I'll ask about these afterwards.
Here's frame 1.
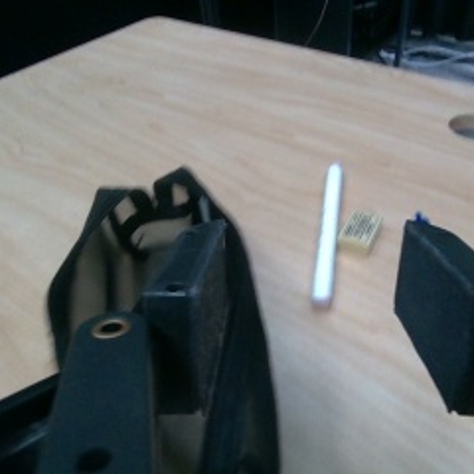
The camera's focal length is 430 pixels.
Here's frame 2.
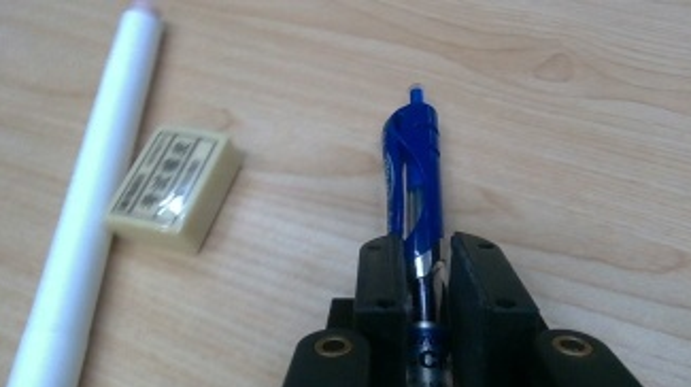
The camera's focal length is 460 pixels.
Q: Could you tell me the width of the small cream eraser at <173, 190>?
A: 25mm
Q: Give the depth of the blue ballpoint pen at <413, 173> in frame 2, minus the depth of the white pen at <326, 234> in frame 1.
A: -192mm
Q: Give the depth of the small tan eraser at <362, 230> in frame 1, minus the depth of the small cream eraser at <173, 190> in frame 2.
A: 183mm
